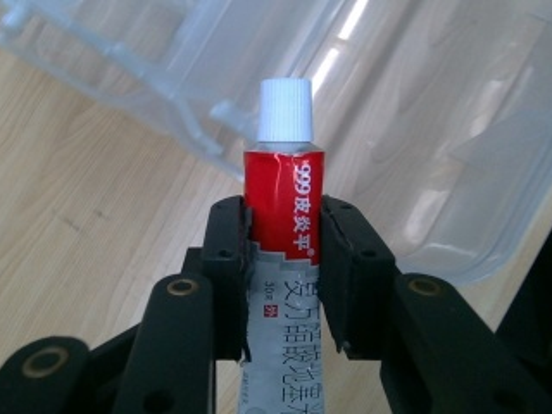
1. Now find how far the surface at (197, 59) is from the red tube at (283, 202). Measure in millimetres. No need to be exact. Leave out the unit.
248
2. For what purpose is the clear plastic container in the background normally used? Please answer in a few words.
Holding or storing items
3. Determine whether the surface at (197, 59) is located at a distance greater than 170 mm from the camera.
Yes
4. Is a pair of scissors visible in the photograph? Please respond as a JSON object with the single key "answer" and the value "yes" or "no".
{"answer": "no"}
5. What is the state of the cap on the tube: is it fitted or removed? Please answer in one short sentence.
The cap is fitted on the tube.
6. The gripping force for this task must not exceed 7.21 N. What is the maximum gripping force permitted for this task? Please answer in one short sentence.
The maximum permitted gripping force is 7.21 N.
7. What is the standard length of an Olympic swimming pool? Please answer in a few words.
50 metres
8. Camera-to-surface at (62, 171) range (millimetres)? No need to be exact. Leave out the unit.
299
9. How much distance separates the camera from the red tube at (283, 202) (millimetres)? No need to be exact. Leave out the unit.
96
